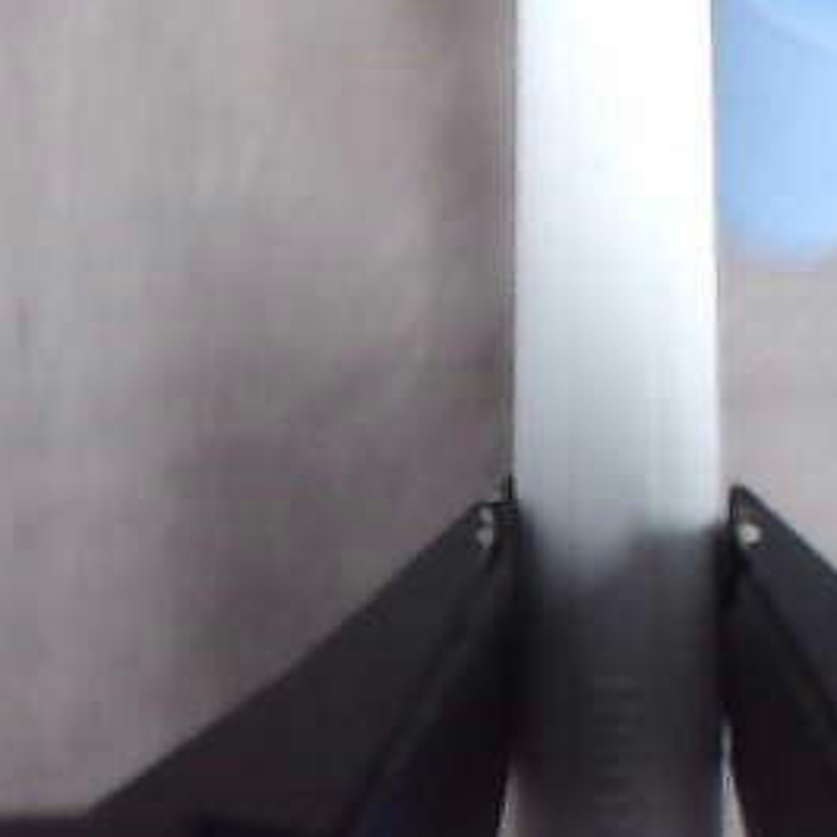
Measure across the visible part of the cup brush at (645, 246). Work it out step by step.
Physical span ≈ 1.7 cm
Endpoints: (516, 246), (715, 246)
Span in the image = 715 - 516 = 199 px
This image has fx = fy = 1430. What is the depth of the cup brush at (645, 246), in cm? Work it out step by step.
Depth = focal length * physical span / span in the image = 1430 * 1.7 / 199 = 12.2 cm
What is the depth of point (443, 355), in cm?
36.4
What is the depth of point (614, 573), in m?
0.12
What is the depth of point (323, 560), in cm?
32.9
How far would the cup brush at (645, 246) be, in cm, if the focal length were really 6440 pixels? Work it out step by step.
Depth = focal length * physical span / span in the image = 6440 * 1.7 / 199 = 55.0 cm
